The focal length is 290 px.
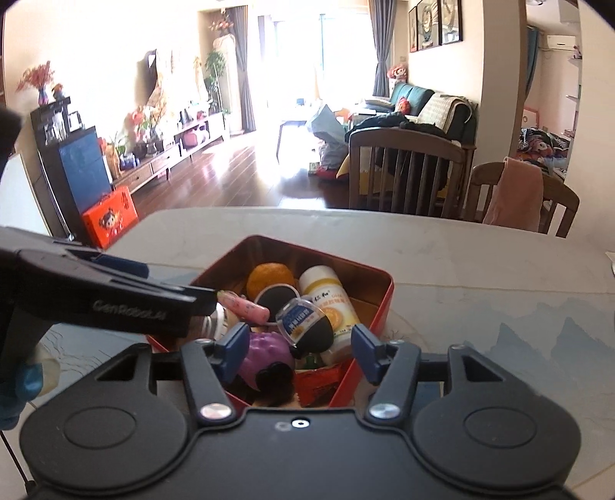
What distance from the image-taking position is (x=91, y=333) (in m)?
0.292

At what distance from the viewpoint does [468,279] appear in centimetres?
34.3

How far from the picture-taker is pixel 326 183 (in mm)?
2486

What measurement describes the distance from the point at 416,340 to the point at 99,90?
2.987 metres

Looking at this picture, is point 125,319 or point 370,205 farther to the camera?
point 370,205

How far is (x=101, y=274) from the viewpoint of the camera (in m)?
0.100

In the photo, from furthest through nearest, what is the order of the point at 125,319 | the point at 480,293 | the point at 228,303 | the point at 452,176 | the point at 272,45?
1. the point at 272,45
2. the point at 452,176
3. the point at 480,293
4. the point at 228,303
5. the point at 125,319

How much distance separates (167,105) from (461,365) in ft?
11.729

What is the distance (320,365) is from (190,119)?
12.631 feet

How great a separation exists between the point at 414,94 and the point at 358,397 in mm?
3068

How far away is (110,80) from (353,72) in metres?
3.373

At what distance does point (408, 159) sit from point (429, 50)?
237.2 cm

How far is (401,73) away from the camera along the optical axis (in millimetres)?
3351

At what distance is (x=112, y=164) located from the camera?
193.0 cm

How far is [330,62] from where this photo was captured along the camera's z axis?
11.811 feet

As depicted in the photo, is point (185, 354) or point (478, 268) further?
point (478, 268)

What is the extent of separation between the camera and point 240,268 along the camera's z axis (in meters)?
0.333

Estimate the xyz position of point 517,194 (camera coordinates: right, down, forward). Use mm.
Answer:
(670, -218, 688)

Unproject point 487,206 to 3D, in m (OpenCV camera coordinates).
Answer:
(0.589, -0.185, 0.765)

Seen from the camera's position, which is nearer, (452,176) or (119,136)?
(452,176)

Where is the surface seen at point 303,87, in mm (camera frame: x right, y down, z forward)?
(2, -2765, 3887)

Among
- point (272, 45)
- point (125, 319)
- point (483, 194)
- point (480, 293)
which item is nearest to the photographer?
point (125, 319)

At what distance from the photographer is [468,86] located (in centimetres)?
148.3
